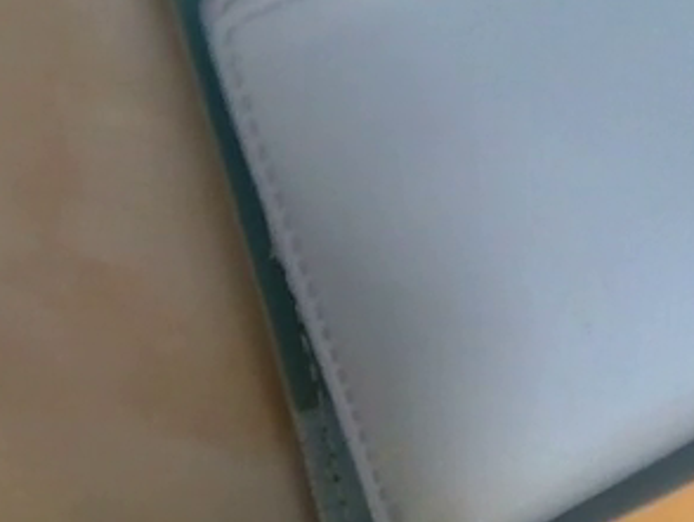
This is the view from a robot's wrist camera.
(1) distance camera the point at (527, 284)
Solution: 92 mm
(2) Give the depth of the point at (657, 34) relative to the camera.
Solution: 94 mm
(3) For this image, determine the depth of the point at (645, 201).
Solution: 97 mm
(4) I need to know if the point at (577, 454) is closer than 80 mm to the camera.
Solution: No
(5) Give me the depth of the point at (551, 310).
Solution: 94 mm
